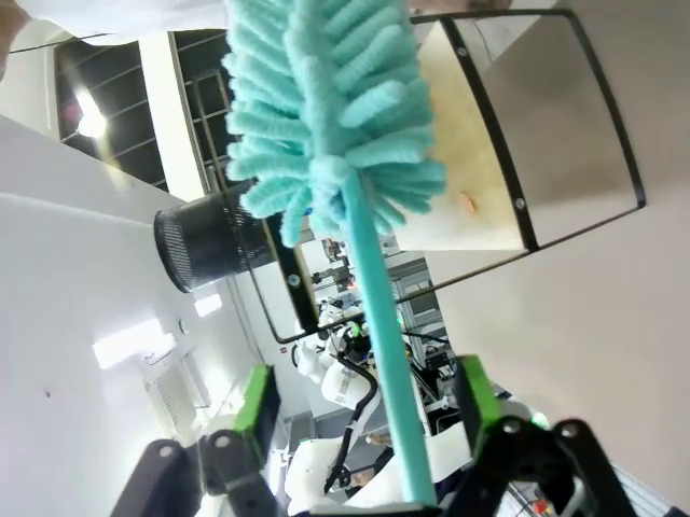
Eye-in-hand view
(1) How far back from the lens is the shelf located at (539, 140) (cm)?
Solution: 43.0 centimetres
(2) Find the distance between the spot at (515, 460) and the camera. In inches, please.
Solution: 3.5 inches
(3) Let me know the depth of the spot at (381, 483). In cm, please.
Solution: 87.7 centimetres
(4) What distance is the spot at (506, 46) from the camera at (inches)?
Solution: 16.1 inches
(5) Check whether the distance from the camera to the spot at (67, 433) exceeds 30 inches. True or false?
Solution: true
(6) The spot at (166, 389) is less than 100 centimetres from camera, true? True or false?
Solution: false
